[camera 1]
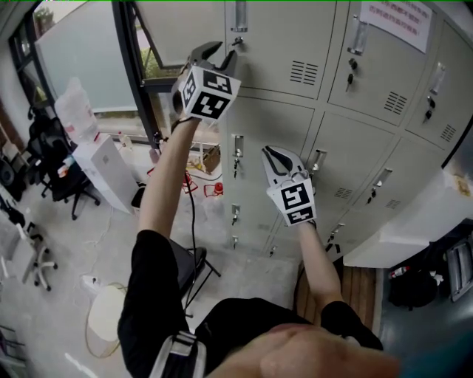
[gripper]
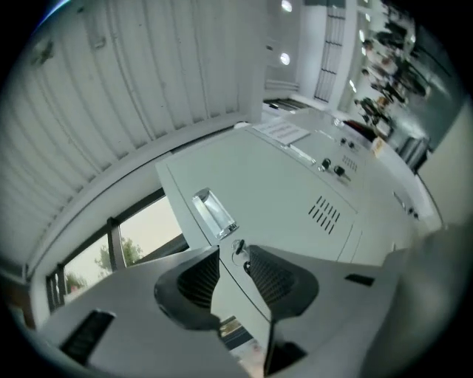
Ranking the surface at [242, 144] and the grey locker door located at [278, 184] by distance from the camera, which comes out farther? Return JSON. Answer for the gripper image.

{"estimate": "surface at [242, 144]"}

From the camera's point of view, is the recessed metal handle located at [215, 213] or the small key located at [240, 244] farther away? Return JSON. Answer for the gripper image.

{"estimate": "recessed metal handle"}

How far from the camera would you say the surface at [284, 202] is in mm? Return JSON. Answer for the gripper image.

{"estimate_mm": 214}

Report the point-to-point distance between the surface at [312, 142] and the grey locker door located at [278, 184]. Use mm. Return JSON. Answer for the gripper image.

{"estimate_mm": 277}

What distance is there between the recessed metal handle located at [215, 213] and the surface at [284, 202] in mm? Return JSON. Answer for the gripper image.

{"estimate_mm": 137}

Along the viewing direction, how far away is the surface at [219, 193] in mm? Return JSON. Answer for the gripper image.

{"estimate_mm": 228}

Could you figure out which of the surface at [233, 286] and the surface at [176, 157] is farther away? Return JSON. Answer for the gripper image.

{"estimate": "surface at [176, 157]"}

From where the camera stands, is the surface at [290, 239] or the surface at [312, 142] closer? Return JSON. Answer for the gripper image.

{"estimate": "surface at [290, 239]"}

